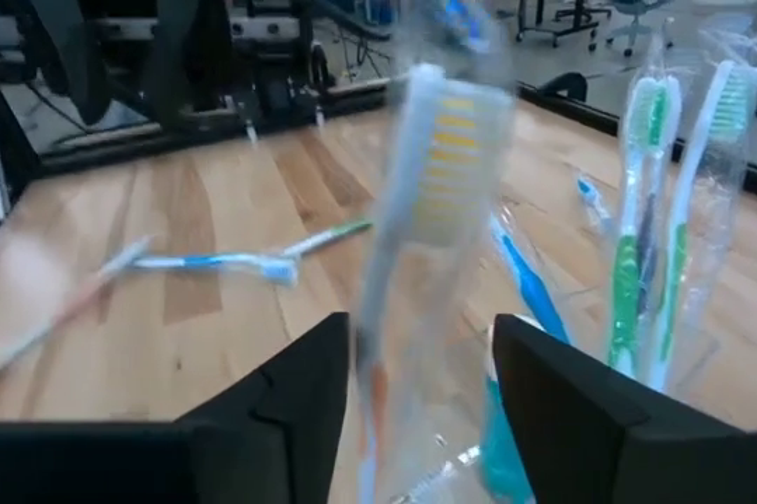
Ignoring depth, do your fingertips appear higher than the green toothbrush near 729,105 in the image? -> No.
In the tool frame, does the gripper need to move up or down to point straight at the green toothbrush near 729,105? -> It's up in the gripper's frame.
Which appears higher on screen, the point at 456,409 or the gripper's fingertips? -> In the shot, the gripper's fingertips appear higher than the point at 456,409.
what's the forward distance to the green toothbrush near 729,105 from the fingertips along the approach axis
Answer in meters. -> The green toothbrush near 729,105: 0.090 meters.
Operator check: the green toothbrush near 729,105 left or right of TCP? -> The answer is right.
